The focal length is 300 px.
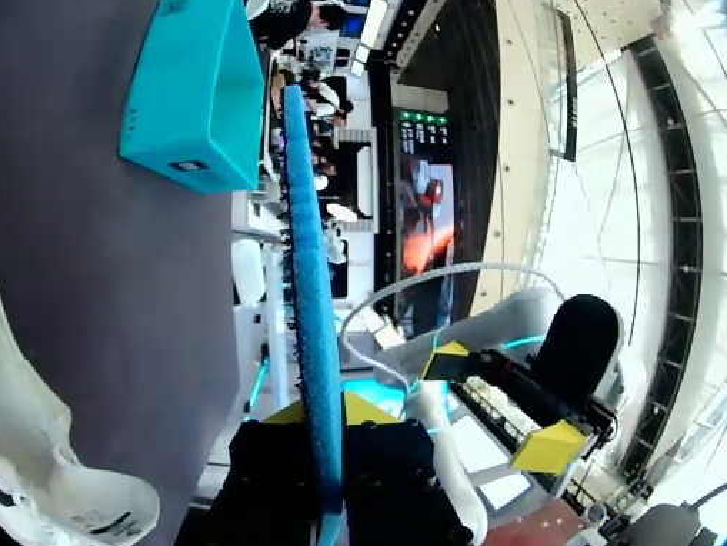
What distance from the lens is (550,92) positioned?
4.399 m

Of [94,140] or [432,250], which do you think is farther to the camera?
[432,250]

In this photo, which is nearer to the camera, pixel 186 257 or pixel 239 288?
pixel 186 257

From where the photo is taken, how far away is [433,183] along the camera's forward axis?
23.074ft

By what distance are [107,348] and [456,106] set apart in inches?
312.44

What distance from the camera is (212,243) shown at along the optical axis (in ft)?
2.374

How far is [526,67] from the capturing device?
439.9cm

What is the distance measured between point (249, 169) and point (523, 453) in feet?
2.334

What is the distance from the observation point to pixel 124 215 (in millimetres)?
316

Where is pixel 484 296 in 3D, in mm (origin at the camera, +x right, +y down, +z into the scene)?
(2554, 484, 5981)

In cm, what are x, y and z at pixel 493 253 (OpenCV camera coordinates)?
(266.8, -39.4, 579.1)

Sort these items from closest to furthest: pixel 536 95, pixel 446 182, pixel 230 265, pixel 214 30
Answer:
pixel 214 30 < pixel 230 265 < pixel 536 95 < pixel 446 182

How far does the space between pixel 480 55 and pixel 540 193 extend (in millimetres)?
3388

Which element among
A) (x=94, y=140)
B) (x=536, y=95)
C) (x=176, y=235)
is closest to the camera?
(x=94, y=140)

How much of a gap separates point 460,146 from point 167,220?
716.9 cm

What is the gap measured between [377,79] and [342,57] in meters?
1.116

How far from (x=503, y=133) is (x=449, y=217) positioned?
8.579 feet

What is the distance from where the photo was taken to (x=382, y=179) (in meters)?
7.278

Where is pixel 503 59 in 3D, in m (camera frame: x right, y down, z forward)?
(2.924, -4.243, 4.467)

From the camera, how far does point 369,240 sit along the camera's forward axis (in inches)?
297.76

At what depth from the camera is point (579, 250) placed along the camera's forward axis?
468.6 centimetres

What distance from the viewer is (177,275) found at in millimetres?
511
